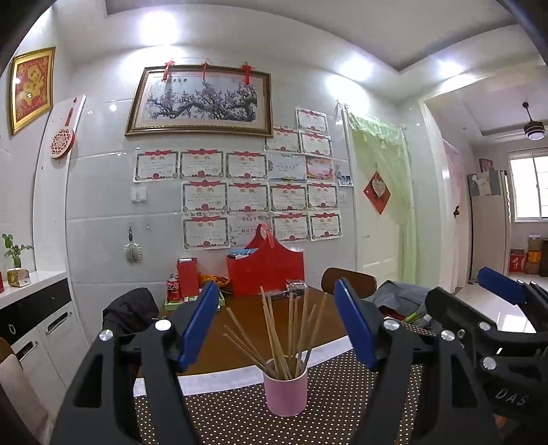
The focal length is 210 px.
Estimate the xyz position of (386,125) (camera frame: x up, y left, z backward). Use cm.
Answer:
(108.0, -115.8, -178.7)

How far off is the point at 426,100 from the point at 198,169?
239.4 centimetres

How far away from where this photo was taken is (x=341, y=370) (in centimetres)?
40.4

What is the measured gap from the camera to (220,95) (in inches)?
45.69

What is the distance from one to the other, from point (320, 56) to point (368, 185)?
1263 mm

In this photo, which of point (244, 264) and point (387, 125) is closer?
point (244, 264)

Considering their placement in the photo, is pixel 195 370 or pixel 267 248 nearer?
pixel 195 370

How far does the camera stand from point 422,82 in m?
1.428

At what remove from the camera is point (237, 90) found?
1.203m

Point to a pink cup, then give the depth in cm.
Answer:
(286, 392), 27.9 cm

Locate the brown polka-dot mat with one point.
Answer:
(239,418)

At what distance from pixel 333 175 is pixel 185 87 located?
1.233 meters

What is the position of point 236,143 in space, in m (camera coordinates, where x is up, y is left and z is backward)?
(0.527, 0.245, -1.219)

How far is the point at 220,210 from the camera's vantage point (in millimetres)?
1186

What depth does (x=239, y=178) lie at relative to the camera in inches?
48.40

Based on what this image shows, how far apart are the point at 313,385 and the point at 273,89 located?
167.7 centimetres

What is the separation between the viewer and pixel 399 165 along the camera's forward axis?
1.844 metres

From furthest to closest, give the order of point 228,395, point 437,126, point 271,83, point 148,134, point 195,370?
point 437,126
point 271,83
point 148,134
point 195,370
point 228,395

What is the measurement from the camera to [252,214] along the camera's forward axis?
126.0cm
